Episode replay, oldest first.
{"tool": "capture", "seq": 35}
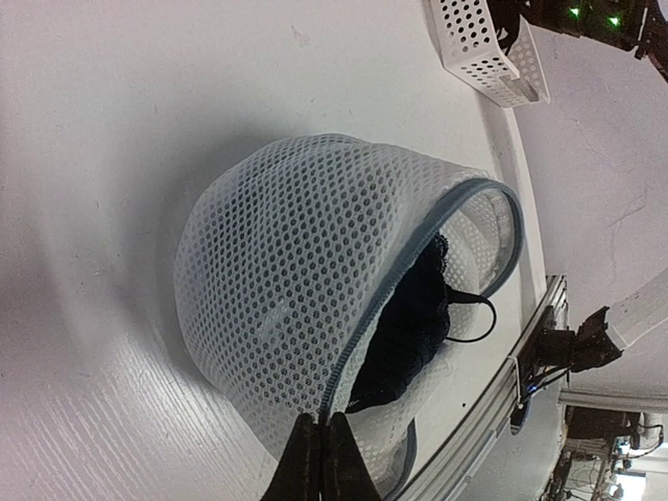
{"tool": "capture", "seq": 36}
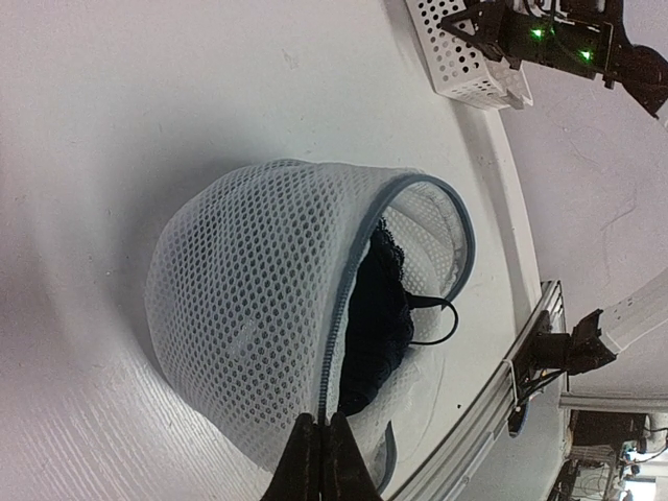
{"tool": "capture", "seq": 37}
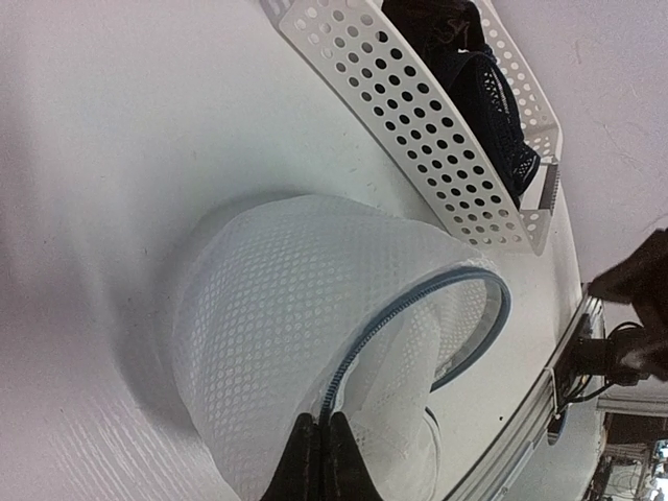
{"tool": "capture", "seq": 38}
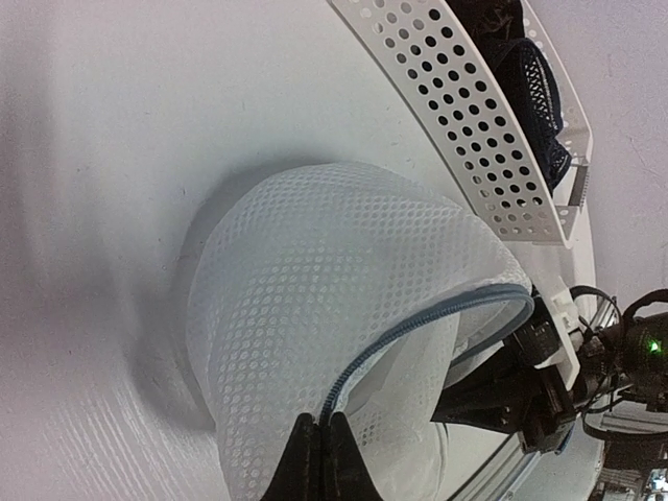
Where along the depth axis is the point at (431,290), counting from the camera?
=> Roughly 4.2 inches
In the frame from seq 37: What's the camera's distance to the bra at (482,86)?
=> Roughly 8.4 inches
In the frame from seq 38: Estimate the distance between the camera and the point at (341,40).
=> Roughly 9.5 inches
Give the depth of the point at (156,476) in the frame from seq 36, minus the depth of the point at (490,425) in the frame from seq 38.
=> -2.5 inches
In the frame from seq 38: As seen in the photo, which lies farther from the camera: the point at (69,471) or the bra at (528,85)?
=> The bra at (528,85)
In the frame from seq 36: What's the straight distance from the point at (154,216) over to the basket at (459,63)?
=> Roughly 15.6 inches
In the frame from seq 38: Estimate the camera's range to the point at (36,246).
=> Roughly 5.2 inches
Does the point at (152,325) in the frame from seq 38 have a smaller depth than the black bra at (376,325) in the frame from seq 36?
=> Yes
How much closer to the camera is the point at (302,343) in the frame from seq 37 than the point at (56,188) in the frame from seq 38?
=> 0.9 inches
